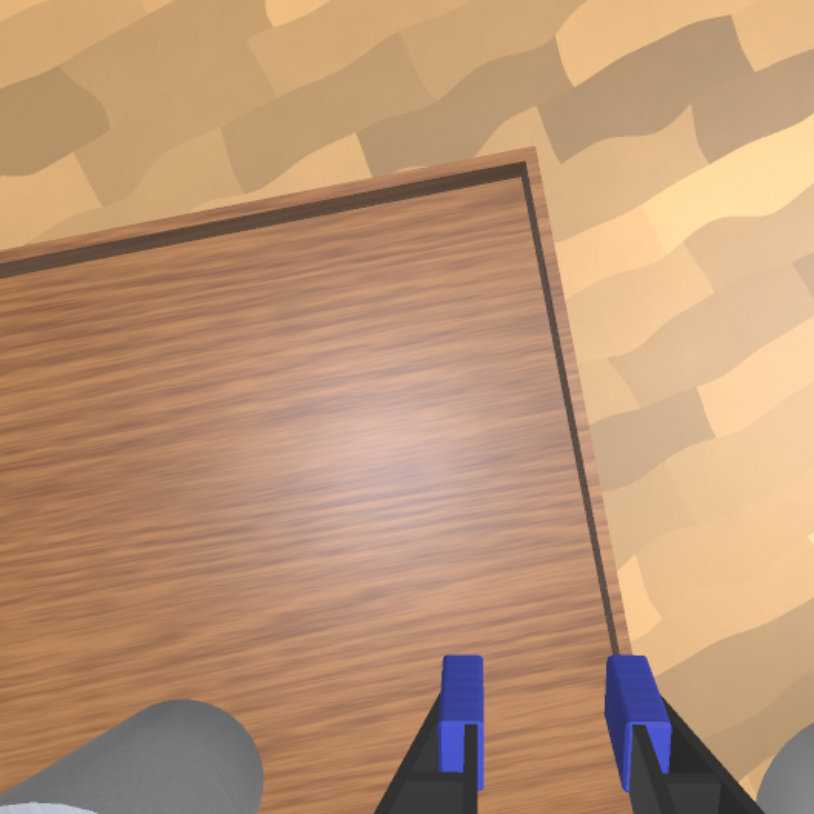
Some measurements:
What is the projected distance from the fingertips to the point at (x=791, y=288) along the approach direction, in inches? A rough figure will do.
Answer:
~6 inches
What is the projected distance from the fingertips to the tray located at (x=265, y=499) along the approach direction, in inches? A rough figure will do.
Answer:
~5 inches
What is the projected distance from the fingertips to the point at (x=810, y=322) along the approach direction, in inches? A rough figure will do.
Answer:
~5 inches
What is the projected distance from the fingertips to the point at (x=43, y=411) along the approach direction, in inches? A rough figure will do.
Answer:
~5 inches
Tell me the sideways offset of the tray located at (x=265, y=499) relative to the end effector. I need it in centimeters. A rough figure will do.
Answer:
7 centimeters to the left
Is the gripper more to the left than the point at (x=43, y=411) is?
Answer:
no
